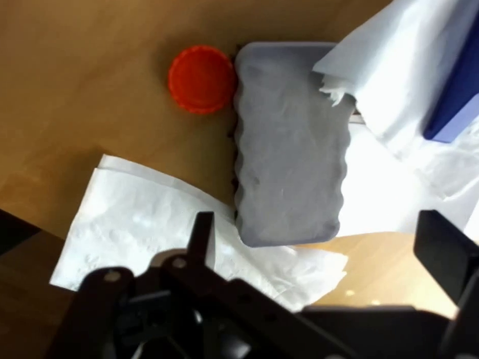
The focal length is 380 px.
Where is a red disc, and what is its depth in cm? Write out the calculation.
Location: (202, 79)
Edge pixels: (192, 46), (211, 113)
Size in the image = √((211 − 192)² + (113 − 46)²) = 70 px
Real size ≈ 3.2 cm
Distance from the camera = focal length × real size ÷ size in the image = 380 × 3.2 ÷ 70 = 17.4 cm
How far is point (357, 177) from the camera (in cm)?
22.2
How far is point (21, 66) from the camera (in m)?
0.165
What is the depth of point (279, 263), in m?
0.228
